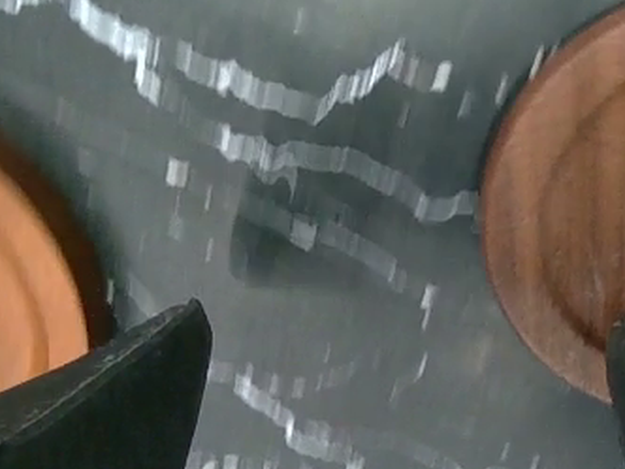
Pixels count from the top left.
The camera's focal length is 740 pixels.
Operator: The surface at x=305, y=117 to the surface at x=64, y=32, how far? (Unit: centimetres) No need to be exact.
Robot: 5 centimetres
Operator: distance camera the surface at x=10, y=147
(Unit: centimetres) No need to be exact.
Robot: 16 centimetres
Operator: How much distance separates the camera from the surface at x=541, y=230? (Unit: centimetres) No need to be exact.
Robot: 14 centimetres
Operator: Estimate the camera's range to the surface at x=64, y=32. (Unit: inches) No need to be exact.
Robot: 6 inches
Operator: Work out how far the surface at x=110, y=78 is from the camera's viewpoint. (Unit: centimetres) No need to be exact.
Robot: 15 centimetres
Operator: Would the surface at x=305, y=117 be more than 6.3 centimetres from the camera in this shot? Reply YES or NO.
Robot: YES
